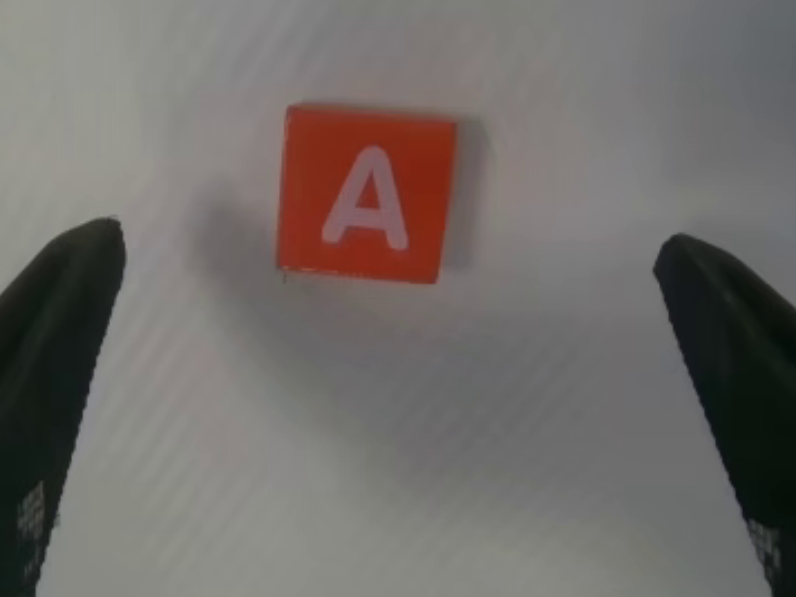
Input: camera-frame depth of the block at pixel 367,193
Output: 12.8 centimetres
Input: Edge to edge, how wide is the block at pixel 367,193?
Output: 3.0 centimetres
